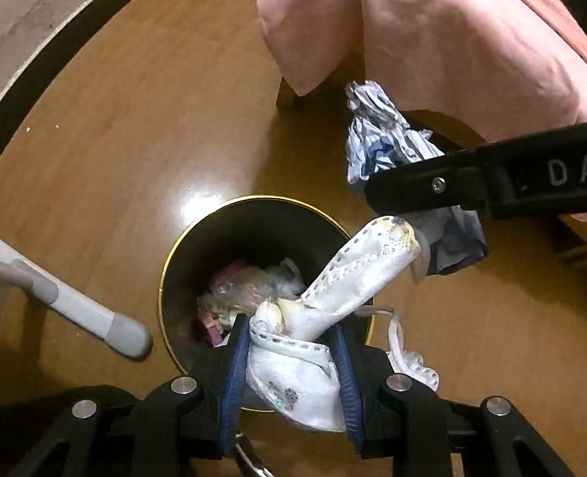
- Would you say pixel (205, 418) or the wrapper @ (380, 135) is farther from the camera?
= wrapper @ (380, 135)
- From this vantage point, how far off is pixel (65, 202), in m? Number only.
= 0.547
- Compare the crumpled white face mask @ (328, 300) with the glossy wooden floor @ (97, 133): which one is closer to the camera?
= crumpled white face mask
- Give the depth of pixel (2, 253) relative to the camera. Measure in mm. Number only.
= 482
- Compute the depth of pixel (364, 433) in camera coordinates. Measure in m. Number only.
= 0.064
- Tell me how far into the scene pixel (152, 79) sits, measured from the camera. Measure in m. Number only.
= 0.652
